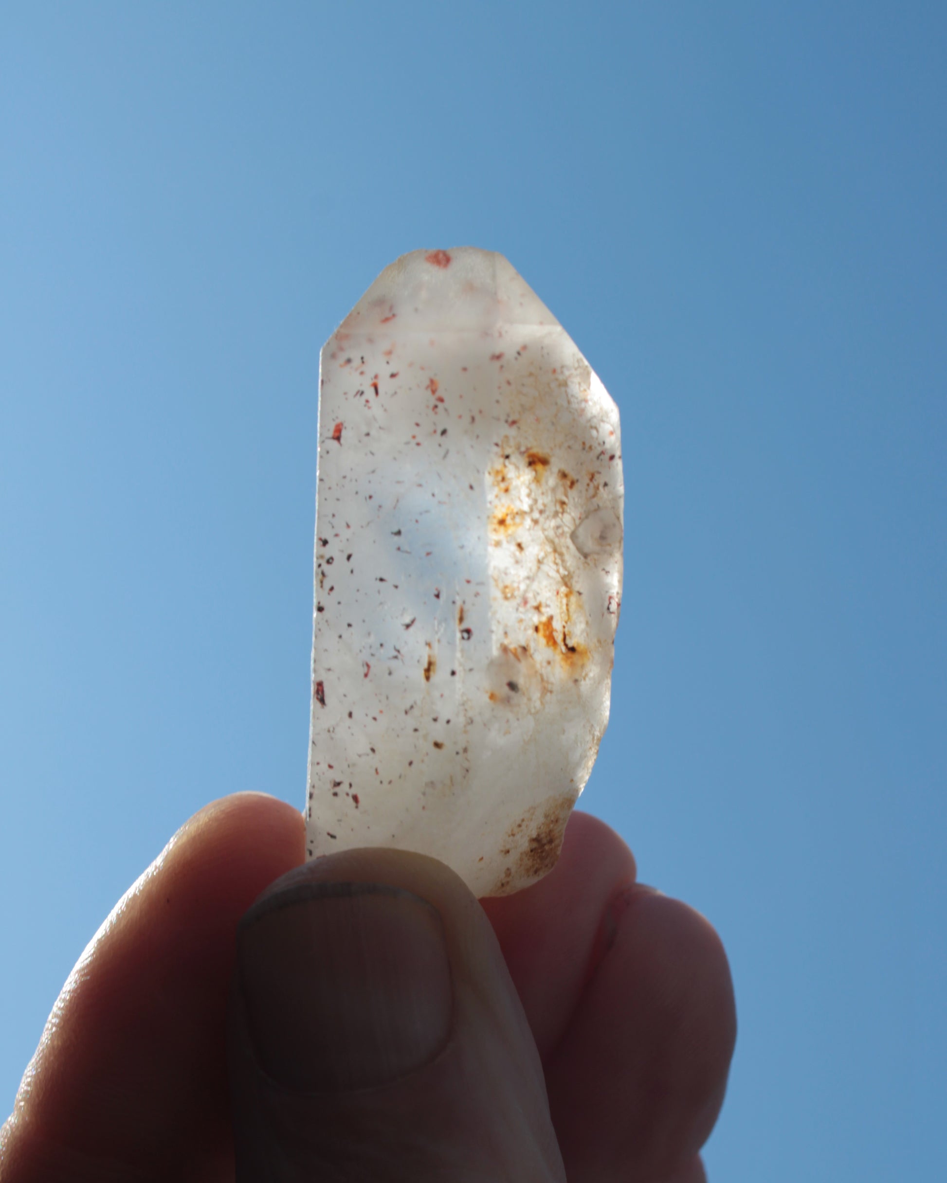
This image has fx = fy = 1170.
The quartz crystal seen at (458, 574) sits 8 cm from the camera.
Seen from the camera, point (427, 340) lies at a depth of 8 cm.
The scene depth at point (407, 934) is 7 cm.
